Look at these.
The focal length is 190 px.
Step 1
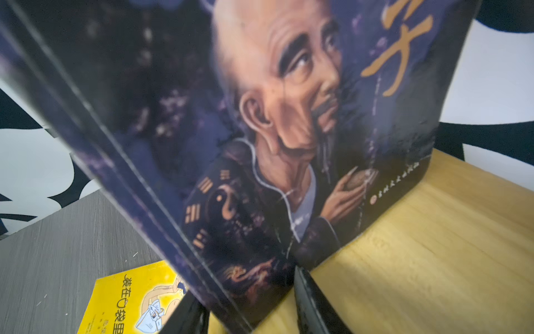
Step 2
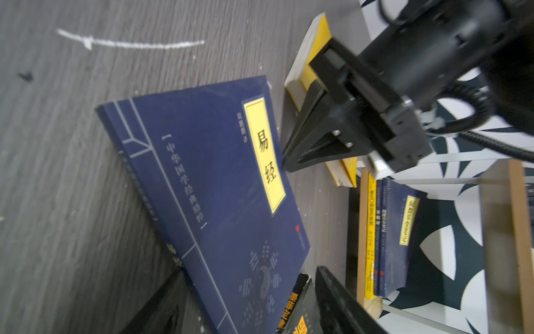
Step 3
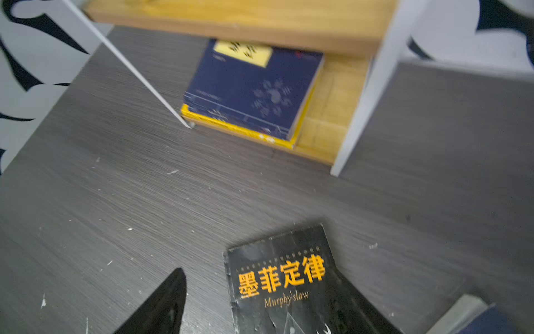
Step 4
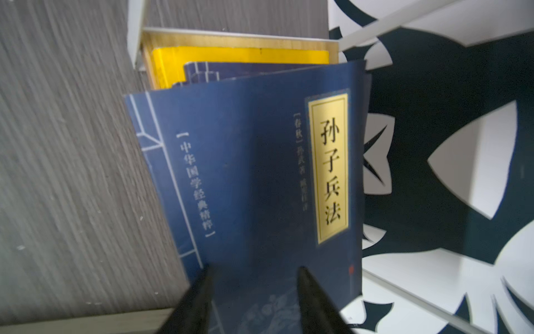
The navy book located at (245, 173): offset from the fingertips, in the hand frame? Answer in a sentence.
You'd move 0.4 centimeters left, 4.4 centimeters up and 1.9 centimeters forward.

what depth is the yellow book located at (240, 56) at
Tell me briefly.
Maybe 12.3 centimeters.

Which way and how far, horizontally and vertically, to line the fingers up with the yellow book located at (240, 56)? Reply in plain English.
0.8 centimeters left and 9.4 centimeters up to line up with the yellow book located at (240, 56).

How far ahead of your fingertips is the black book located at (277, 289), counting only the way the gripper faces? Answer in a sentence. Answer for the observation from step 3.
The black book located at (277, 289) is 9.0 centimeters ahead.

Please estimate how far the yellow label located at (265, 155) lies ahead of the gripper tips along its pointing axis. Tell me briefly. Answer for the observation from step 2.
Close to 9.0 centimeters.

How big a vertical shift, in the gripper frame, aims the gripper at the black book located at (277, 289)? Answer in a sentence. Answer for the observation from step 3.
Nudge it 15.4 centimeters down.

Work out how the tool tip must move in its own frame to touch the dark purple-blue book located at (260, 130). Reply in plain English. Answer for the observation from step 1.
0.3 centimeters right, 7.1 centimeters up and 0.4 centimeters back from the fingertips.

